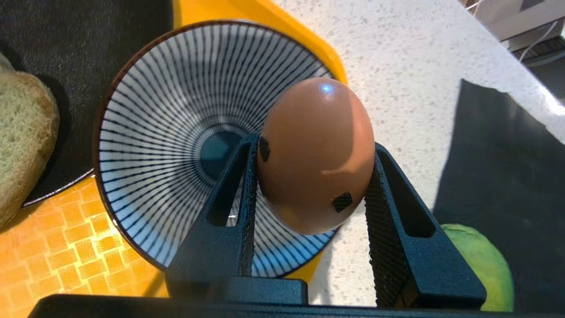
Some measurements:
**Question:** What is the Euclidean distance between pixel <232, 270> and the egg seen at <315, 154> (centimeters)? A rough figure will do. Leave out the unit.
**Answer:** 4

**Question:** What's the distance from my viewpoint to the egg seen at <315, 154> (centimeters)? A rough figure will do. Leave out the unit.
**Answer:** 9

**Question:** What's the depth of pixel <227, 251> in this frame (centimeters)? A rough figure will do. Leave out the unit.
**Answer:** 7

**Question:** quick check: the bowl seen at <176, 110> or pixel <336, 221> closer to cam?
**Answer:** pixel <336, 221>

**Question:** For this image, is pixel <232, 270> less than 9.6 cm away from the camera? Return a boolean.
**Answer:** true

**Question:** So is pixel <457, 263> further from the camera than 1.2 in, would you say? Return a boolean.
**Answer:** true

